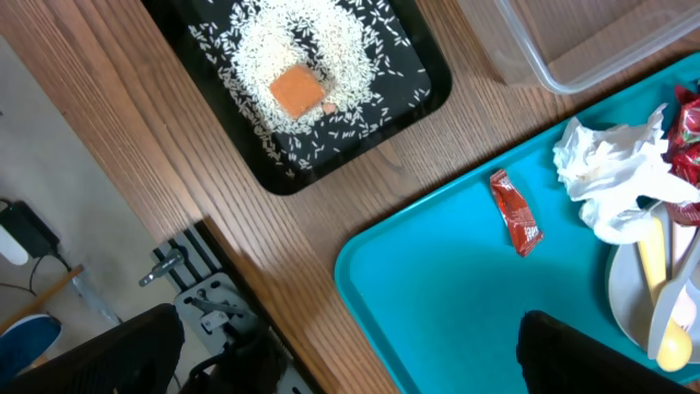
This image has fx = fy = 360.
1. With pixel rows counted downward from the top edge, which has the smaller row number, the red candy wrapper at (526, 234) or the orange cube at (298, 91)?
The orange cube
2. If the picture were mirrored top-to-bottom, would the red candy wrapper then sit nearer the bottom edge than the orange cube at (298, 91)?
No
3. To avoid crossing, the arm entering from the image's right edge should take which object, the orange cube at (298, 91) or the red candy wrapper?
The red candy wrapper
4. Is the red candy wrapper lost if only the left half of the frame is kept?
Yes
